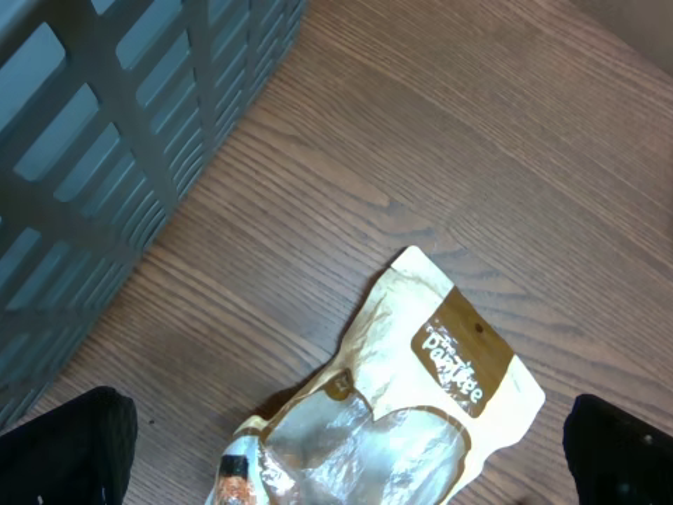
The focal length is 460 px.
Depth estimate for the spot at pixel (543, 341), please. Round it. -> 35 cm.
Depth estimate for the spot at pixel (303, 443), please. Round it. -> 28 cm.
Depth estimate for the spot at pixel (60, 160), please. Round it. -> 12 cm.
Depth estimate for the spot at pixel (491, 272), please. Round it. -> 35 cm.
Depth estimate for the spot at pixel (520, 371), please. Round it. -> 33 cm.
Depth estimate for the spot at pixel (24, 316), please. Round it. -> 16 cm.
